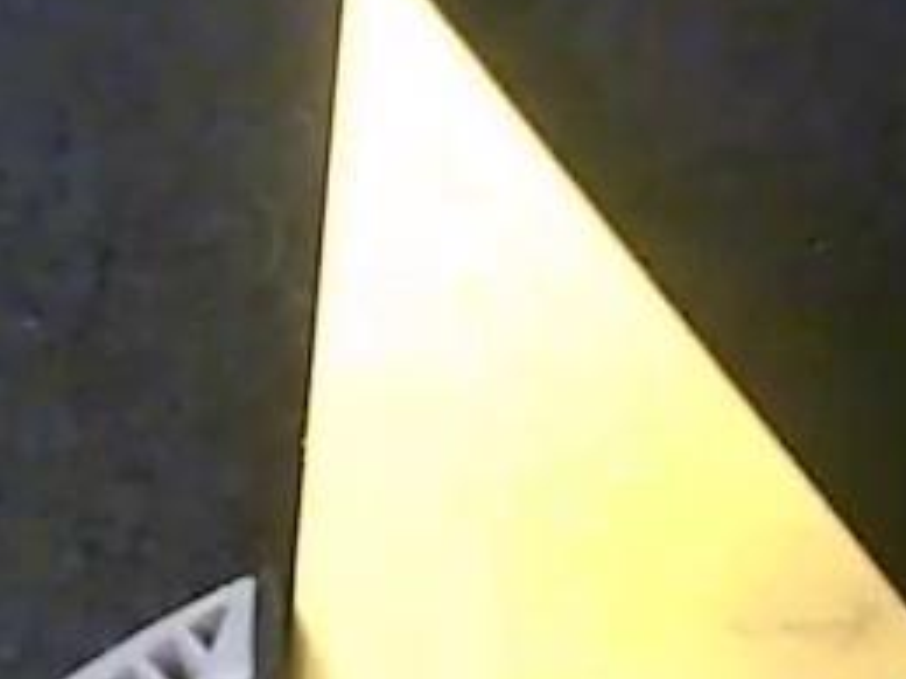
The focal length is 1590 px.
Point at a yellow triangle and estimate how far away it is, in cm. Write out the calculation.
Location: (589, 617)
Edge pixels: (298, 523), (880, 573)
Apparent span = sqrt((880 - 298)**2 + (573 - 523)**2) = 584 px
Actual span ~ 4.1 cm
Depth = focal length * actual span / apparent span = 1590 * 4.1 / 584 = 11.2 cm
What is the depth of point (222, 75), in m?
0.11
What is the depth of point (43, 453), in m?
0.12
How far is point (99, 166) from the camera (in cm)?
11.2
